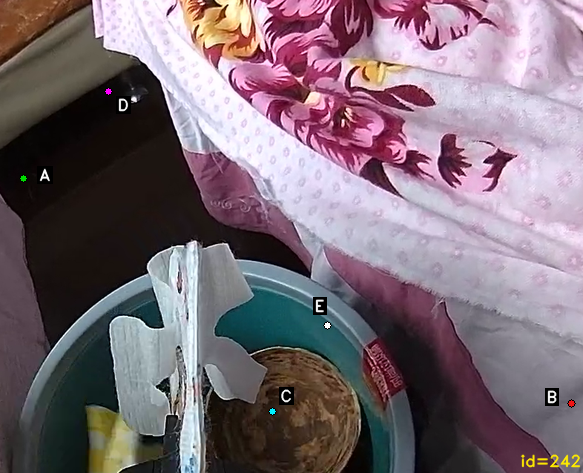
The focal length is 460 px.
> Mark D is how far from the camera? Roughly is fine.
Roughly 1210 mm
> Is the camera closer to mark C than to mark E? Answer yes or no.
No
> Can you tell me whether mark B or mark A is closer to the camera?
Mark B
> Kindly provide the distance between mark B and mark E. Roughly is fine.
Roughly 148 mm
